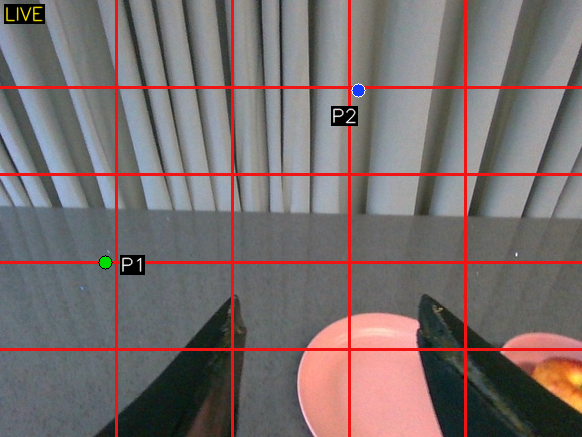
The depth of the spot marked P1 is 59.4 cm.
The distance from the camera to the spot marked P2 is 61.9 cm.
